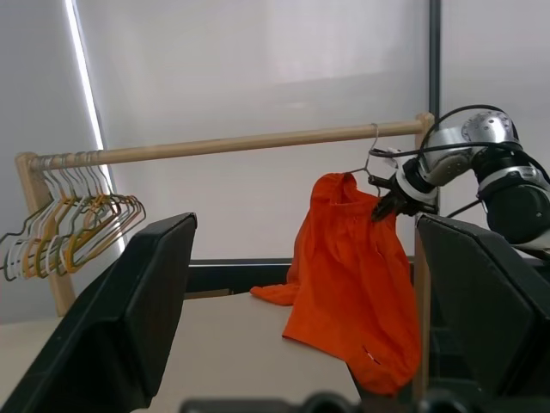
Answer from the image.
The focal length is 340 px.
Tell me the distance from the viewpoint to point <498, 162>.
15.0 inches
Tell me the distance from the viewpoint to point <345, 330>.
21.2 inches
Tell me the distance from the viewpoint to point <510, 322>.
2.6 inches
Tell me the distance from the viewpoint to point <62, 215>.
25.5 inches
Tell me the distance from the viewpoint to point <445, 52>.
38.4 inches
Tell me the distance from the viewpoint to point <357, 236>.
23.2 inches
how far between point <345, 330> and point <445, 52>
34.4 inches
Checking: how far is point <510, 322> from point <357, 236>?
21.0 inches
